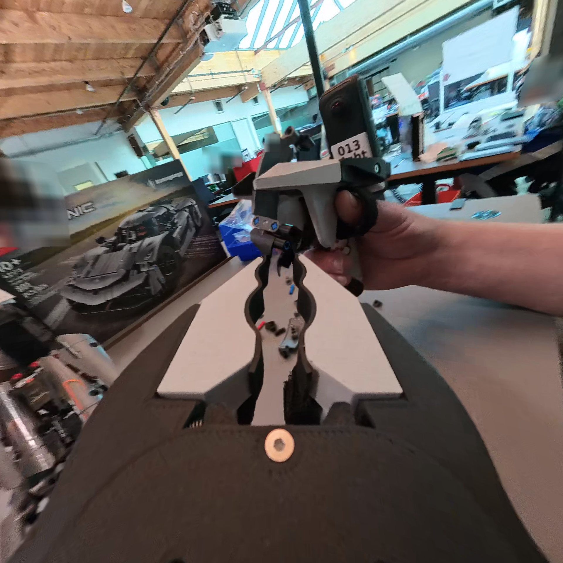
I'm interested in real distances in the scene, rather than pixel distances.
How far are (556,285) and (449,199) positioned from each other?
6.997ft

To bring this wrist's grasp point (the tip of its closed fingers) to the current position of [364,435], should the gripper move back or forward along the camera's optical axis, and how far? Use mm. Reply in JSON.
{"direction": "back", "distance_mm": 101}

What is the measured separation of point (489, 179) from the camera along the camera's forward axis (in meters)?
1.493

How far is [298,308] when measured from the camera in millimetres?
110

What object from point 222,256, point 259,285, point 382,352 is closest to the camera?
point 382,352

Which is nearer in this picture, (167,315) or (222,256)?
(167,315)

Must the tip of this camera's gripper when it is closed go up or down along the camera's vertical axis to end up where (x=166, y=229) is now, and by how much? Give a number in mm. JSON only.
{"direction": "up", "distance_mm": 103}

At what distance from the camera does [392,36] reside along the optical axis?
4.896m

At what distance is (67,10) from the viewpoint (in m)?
3.169

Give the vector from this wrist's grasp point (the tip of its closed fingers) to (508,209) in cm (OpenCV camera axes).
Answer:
(37.9, -10.5, 24.2)

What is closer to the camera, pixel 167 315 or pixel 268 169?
pixel 268 169

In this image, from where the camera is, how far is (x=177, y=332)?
81 mm

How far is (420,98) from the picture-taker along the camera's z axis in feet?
15.689

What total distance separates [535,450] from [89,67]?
685.7cm

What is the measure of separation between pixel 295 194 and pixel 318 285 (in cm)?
11.2

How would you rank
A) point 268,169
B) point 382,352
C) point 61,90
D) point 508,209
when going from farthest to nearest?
point 61,90, point 508,209, point 268,169, point 382,352

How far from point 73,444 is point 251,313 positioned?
0.779ft

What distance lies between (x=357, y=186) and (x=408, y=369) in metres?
0.146

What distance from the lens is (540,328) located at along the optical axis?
21.3cm

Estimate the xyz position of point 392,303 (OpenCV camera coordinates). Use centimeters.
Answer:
(14.2, 2.8, 30.2)

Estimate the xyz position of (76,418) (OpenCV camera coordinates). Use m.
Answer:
(-0.187, 0.125, 0.215)

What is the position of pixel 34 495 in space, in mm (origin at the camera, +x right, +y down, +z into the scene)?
(-196, 170, 188)

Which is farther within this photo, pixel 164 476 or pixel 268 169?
pixel 268 169

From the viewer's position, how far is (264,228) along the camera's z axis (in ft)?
0.462

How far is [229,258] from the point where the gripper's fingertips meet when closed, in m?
0.530

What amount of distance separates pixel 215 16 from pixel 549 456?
5316 mm

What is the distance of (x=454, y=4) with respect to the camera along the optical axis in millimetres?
4333
